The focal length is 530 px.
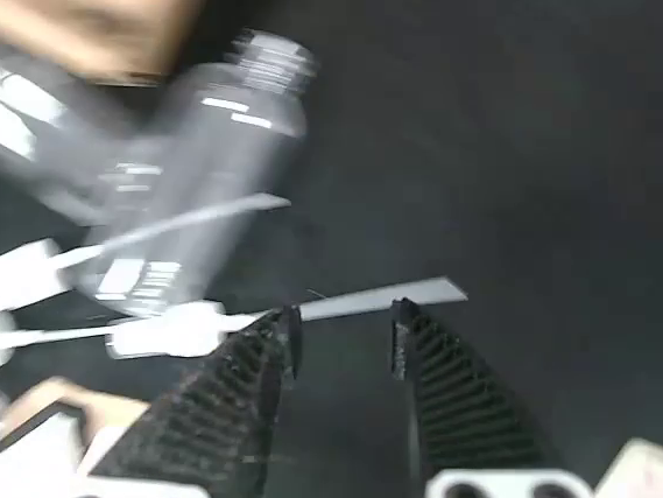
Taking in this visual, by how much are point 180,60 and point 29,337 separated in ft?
0.446

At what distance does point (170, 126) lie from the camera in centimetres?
21.5

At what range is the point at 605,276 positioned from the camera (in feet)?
0.845

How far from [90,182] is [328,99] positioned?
0.103 metres

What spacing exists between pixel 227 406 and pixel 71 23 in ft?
0.465

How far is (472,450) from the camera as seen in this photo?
8.7 cm

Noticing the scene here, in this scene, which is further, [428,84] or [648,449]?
[648,449]

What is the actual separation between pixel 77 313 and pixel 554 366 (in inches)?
9.03

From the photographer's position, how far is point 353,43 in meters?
0.215

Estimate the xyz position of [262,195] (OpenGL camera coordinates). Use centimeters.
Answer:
(-2.9, 2.3, -22.7)

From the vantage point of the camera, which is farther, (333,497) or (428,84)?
(333,497)

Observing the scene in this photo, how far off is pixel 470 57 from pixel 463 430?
0.175 metres

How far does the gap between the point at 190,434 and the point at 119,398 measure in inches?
6.90

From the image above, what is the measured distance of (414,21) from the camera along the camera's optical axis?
0.708 feet

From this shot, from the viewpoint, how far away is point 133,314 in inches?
9.10

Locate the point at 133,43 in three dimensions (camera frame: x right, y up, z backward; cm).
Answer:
(-6.9, 7.1, -18.6)

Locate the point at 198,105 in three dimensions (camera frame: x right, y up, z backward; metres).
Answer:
(-0.053, 0.057, -0.214)

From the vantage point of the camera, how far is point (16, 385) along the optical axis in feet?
0.784

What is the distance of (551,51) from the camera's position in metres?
0.225

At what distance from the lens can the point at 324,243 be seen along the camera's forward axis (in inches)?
9.27

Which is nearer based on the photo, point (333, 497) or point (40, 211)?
point (40, 211)
